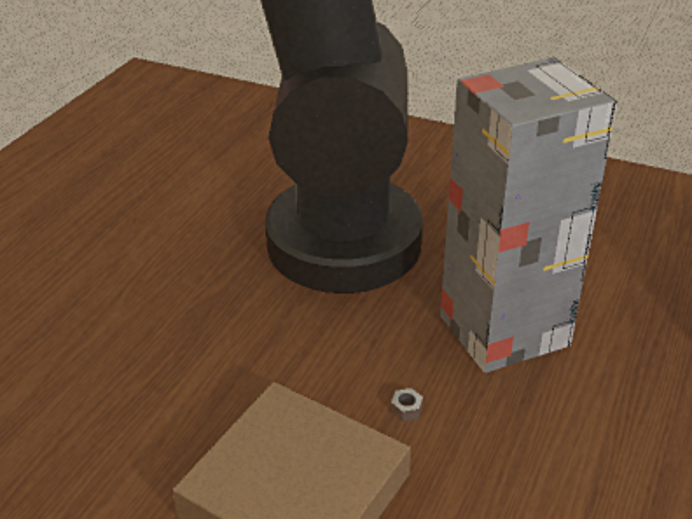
distance from the nut at column 406, row 399 to the box at column 294, row 488? In inches, please. Answer in a sentence. -> I get 4.8 inches.
nearer the camera? the box at column 294, row 488 or the nut at column 406, row 399
Answer in a sentence. -> The box is closer to the camera.
Find the depth of pixel column 308, row 257. In inches, please. Tell me briefly. -> About 28.0 inches.
At what distance from the camera does pixel column 553, row 65 appear? In inches, please. Answer in a sentence. -> The camera is 23.2 inches from pixel column 553, row 65.
distance camera pixel column 526, row 283
In inches, please. Tell me briefly. -> About 24.3 inches from the camera.
need distance pixel column 586, row 292 to pixel column 561, row 147
In inches, please. Tell me briefly. -> About 8.0 inches.
